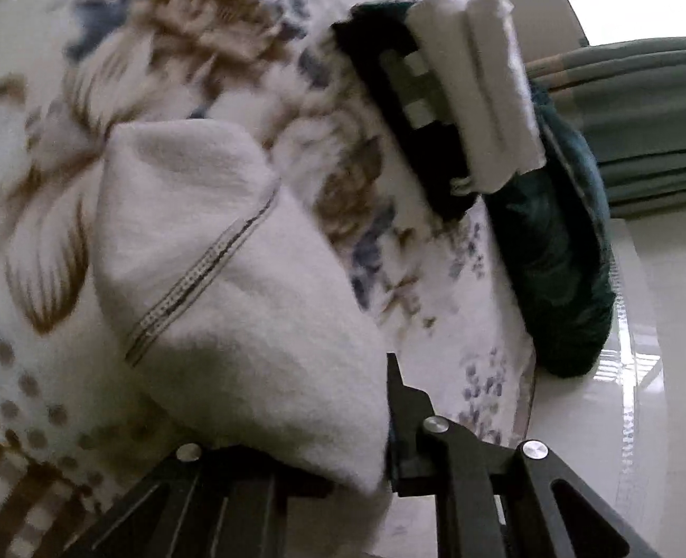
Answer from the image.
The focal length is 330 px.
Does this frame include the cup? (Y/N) N
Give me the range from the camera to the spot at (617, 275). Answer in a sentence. Looking through the camera, the spot at (617, 275) is about 97.4 centimetres away.
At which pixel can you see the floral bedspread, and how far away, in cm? (186, 24), 16.4 centimetres
